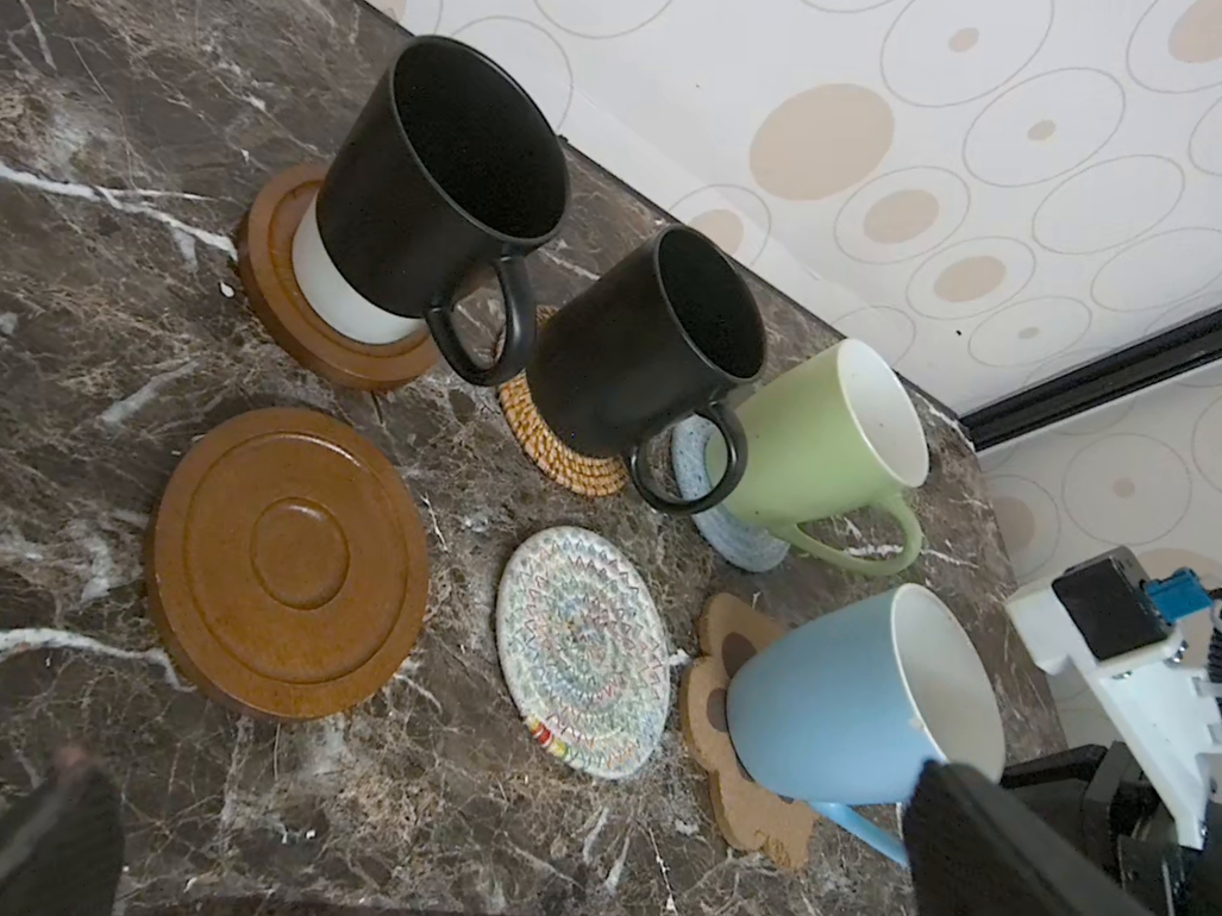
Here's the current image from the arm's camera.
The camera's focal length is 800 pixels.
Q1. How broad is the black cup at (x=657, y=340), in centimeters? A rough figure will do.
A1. 11 cm

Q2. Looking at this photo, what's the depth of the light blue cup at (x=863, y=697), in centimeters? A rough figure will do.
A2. 35 cm

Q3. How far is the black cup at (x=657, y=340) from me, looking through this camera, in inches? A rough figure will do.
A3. 14 in

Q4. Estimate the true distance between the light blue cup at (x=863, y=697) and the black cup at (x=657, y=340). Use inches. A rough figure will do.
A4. 7 in

